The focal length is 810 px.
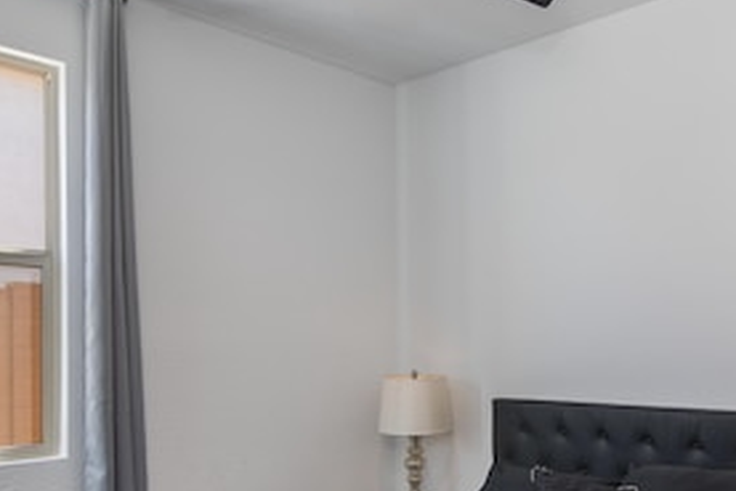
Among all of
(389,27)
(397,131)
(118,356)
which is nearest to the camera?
(118,356)

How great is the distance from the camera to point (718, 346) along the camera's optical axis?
117 inches

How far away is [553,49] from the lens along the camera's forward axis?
3.72 meters

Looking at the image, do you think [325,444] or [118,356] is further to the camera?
[325,444]

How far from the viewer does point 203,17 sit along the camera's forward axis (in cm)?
373

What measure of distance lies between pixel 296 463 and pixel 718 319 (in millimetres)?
2023

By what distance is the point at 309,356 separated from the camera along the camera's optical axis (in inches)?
155

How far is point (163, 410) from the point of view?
3407 millimetres

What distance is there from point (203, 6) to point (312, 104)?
70 cm

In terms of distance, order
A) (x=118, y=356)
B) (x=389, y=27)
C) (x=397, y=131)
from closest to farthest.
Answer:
(x=118, y=356)
(x=389, y=27)
(x=397, y=131)

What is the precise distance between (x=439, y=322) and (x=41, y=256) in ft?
6.03

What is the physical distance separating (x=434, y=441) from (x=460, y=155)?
4.75ft

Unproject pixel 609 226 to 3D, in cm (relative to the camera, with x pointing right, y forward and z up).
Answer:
(103, 341, 7)

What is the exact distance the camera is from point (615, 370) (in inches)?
130

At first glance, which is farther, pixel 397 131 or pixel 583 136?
pixel 397 131

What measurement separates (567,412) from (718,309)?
0.76m

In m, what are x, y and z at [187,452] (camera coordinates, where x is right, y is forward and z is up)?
(-0.75, 3.45, -0.89)

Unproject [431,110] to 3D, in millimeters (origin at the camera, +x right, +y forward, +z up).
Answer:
(344, 4284, 671)

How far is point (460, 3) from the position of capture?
3.44m

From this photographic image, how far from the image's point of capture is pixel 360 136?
429 cm

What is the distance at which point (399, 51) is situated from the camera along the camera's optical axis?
4.02 metres

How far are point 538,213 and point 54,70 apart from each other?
6.68ft

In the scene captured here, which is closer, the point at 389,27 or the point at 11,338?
the point at 11,338
